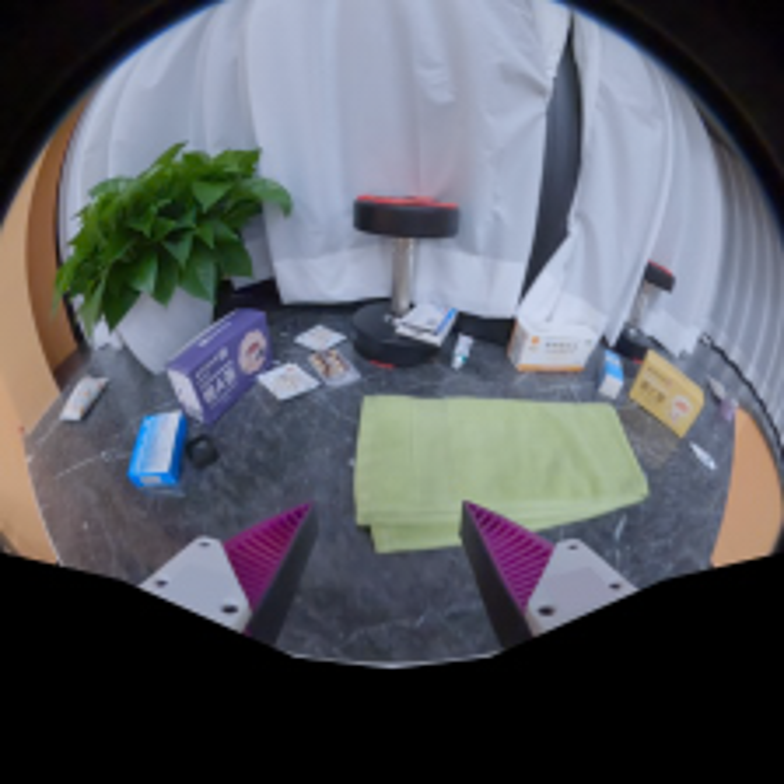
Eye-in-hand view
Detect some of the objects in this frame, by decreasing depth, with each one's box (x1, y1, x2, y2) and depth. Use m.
1. white packet: [294, 326, 346, 350], 0.565 m
2. white tube: [452, 336, 472, 371], 0.528 m
3. white and orange box: [508, 318, 598, 371], 0.498 m
4. white packet: [308, 350, 360, 385], 0.492 m
5. blue box: [598, 350, 623, 399], 0.485 m
6. small black object: [354, 301, 441, 368], 0.476 m
7. white packet: [259, 364, 318, 399], 0.458 m
8. purple box: [168, 308, 273, 424], 0.375 m
9. green towel: [354, 396, 648, 553], 0.335 m
10. small black object: [186, 434, 217, 469], 0.323 m
11. blue box: [126, 413, 186, 490], 0.284 m

